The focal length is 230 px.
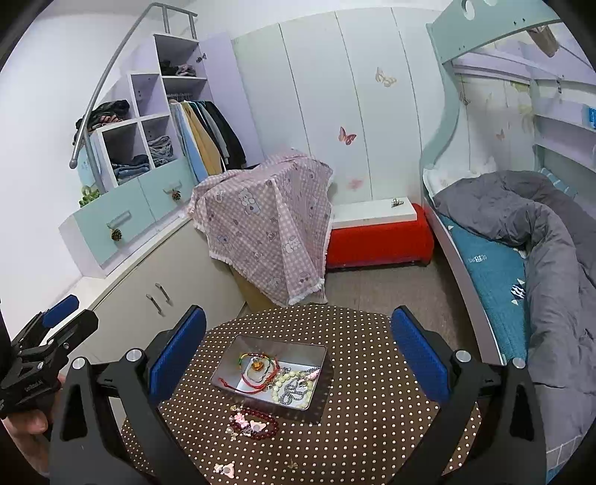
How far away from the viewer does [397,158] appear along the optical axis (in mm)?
1390

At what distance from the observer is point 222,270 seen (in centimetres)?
123.7

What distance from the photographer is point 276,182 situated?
0.945 metres

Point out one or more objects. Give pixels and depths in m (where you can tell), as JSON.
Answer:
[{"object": "cream cabinet", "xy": [179, 276], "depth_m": 0.937}, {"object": "pink bear-print cloth", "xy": [268, 224], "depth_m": 1.022}, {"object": "bunk bed", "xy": [484, 269], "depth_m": 0.679}, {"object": "grey duvet", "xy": [540, 239]}, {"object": "red bench", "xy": [376, 239], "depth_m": 1.355}]

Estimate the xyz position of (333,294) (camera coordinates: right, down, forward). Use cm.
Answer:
(23.4, 32.0, 142.4)

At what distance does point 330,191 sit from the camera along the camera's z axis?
1637 millimetres

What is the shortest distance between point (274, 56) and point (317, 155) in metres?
0.801

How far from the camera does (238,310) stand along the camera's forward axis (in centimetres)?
135.0

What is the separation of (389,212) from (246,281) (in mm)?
969

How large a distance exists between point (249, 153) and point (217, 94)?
1.704ft

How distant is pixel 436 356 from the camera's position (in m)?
0.065

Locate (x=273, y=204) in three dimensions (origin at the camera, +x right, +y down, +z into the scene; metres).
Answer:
(-0.101, -0.166, 0.973)

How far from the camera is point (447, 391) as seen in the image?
0.167ft

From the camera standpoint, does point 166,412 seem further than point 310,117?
No

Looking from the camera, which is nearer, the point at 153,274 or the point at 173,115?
the point at 153,274

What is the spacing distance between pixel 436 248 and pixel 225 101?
183.2 cm

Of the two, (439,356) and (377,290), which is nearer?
(439,356)

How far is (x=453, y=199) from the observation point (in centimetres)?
105.1
